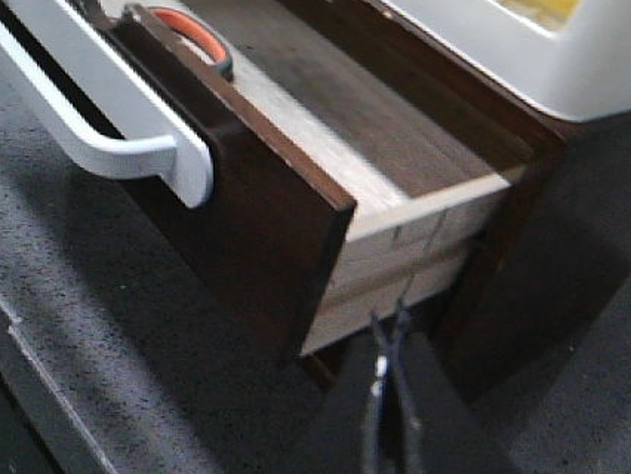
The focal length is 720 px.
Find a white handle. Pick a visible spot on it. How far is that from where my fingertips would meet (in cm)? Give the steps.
Where the fingertips would meet: pixel (396, 387), depth ≈ 11.7 cm
White handle: pixel (160, 145), depth ≈ 26.3 cm
Ahead = object depth - fingertip depth = 26.3 - 11.7 = 14.6 cm
Right of the fingertips ≈ -8.5 cm
Down from the fingertips ≈ -4.8 cm
Straight-line distance = sqrt(ahead^2 + right^2 + down^2) = sqrt(14.6^2 + (-8.5)^2 + (-4.8)^2) = 17.6 cm
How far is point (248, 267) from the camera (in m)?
0.26
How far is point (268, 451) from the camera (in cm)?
37.4
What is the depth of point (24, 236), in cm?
43.5
